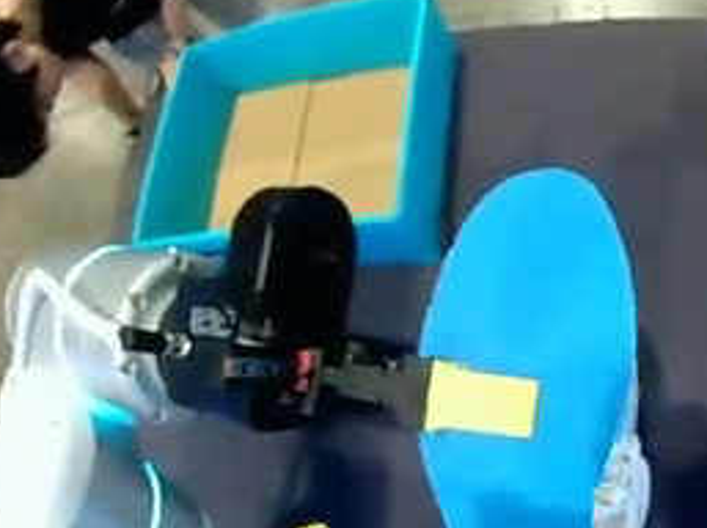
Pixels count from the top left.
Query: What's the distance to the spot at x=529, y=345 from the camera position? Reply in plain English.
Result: I'd estimate 199 millimeters.
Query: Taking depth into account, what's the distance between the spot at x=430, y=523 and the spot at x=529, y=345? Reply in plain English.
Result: It comes to 470 millimeters.
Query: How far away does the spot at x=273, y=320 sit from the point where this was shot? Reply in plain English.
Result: Around 239 millimeters.
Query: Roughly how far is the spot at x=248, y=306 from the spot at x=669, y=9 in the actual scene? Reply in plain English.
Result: Around 1778 millimeters, point to point.
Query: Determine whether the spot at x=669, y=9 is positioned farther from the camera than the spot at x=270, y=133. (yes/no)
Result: Yes
